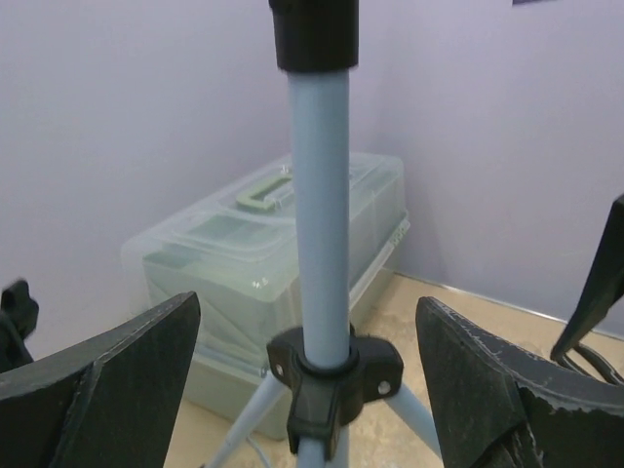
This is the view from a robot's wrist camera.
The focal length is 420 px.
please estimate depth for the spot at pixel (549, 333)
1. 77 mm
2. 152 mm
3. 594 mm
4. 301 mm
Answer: 3
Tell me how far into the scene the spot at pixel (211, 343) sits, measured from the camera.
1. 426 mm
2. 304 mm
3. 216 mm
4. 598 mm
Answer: 1
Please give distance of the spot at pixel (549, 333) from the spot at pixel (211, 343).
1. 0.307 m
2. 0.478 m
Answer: 2
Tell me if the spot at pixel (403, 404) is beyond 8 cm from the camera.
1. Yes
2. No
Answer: 1
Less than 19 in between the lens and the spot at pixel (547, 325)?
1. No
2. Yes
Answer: 1
